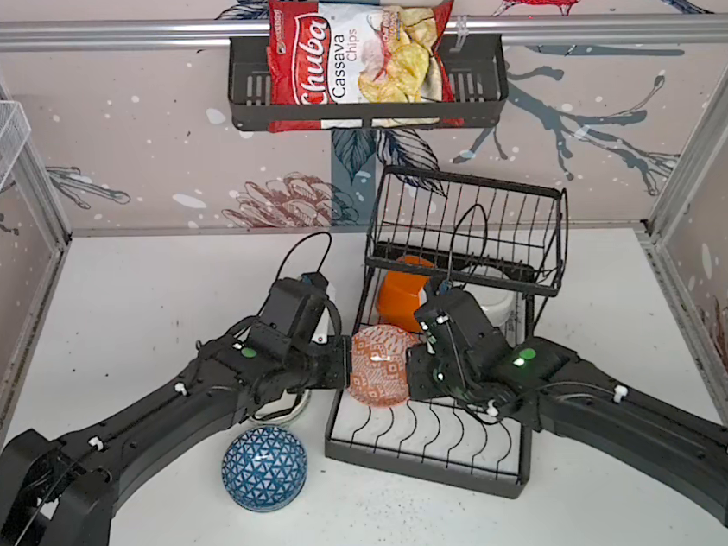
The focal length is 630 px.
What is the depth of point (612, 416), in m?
0.531
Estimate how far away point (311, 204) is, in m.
1.237
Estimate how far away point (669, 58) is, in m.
1.001
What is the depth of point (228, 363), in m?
0.621
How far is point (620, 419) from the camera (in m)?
0.527
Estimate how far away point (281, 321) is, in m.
0.672
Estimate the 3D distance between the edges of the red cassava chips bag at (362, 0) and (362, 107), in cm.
14.3
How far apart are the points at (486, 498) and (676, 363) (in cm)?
43.5
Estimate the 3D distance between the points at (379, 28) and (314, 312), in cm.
43.0
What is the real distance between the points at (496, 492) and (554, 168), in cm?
62.6
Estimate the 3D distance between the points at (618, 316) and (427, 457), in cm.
45.7
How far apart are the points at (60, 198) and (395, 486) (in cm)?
82.5
